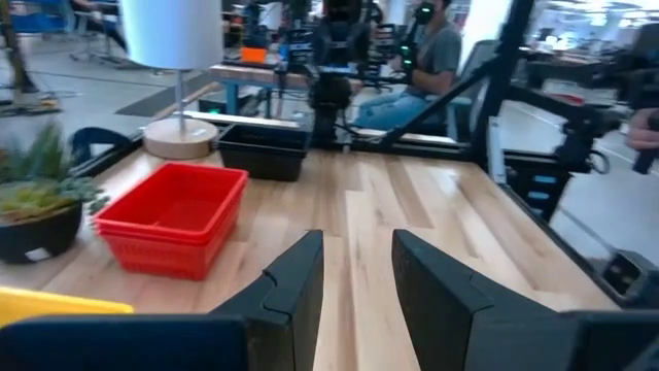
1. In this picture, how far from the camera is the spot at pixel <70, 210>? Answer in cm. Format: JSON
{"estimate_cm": 36}
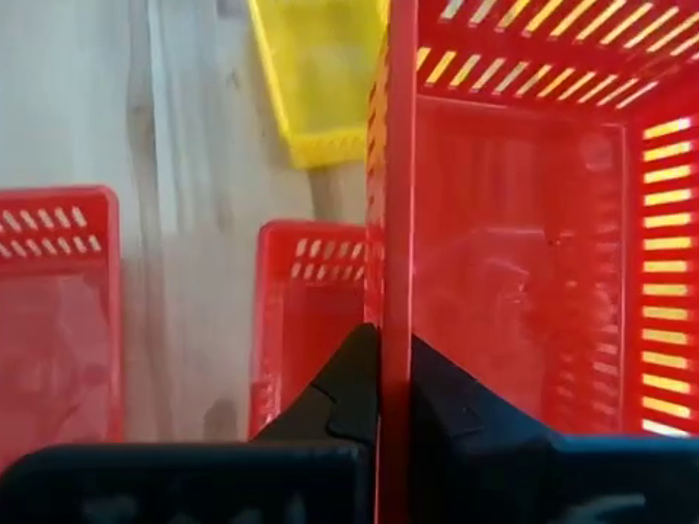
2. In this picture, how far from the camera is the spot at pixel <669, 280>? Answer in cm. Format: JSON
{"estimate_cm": 19}
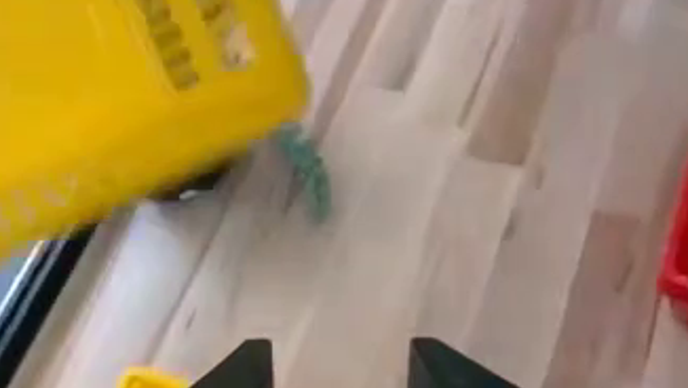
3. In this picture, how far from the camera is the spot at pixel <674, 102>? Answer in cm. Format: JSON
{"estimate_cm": 43}
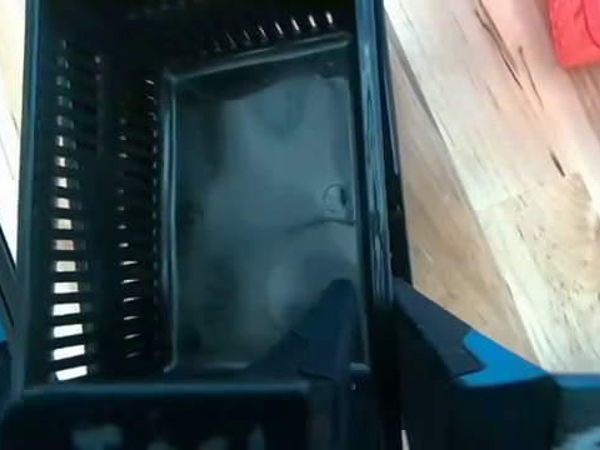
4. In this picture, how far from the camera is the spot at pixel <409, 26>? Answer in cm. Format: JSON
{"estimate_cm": 17}
